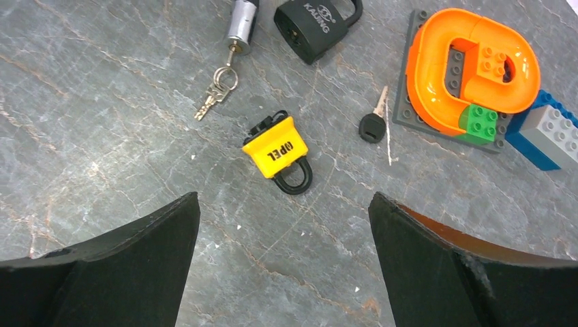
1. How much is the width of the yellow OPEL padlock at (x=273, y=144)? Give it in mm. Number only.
44
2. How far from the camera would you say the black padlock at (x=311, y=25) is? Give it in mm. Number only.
261
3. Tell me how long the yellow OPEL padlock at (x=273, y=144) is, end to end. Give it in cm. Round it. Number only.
7
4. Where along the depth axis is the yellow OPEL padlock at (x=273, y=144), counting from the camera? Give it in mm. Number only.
241
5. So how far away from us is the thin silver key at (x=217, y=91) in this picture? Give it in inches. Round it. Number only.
10
